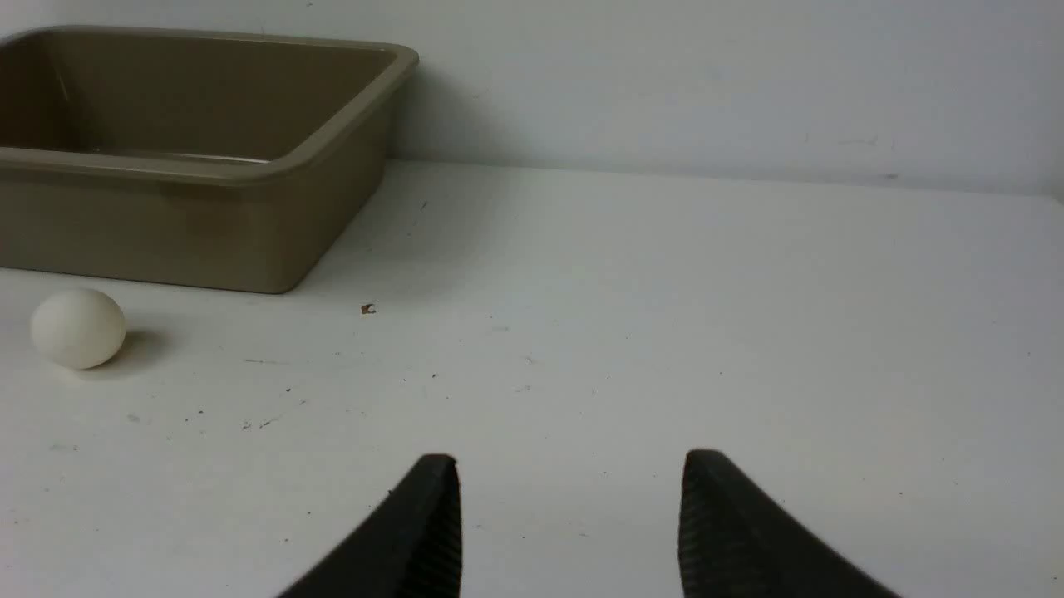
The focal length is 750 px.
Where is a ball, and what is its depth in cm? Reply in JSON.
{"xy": [78, 328], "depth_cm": 35.7}
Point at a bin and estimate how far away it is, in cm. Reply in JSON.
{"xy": [275, 165], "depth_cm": 37.7}
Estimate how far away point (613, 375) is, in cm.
38.0
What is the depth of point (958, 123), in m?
0.549
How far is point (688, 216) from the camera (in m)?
0.536
